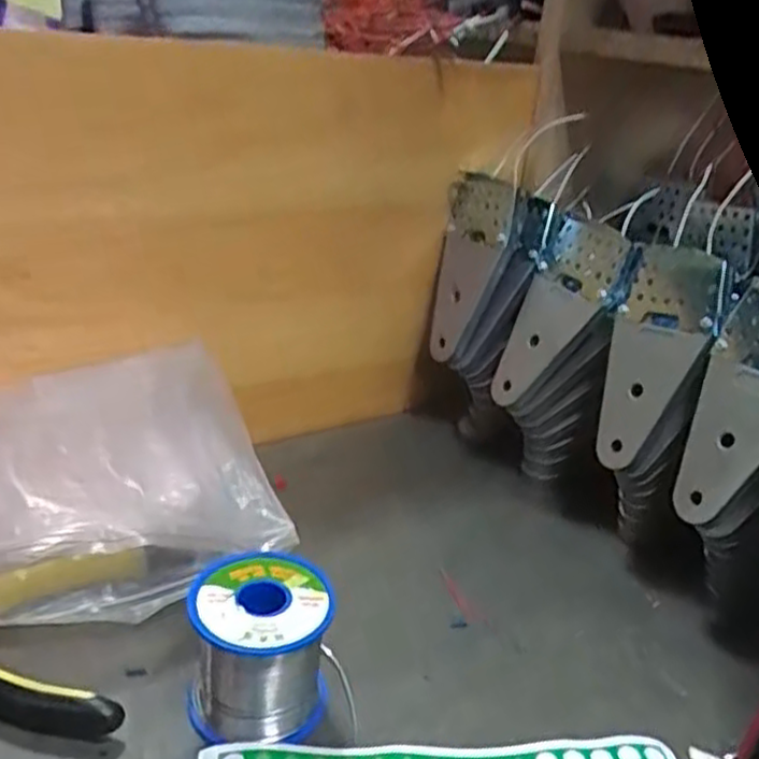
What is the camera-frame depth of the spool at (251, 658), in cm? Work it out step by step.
Edges: (260, 552), (260, 740)
True span across the view ≈ 8.9 cm
Span in the image = 740 − 552 = 188 px
Focal length ≈ 790 px
Depth = focal length × true span / span in the image = 790 × 8.9 / 188 = 37.4 cm
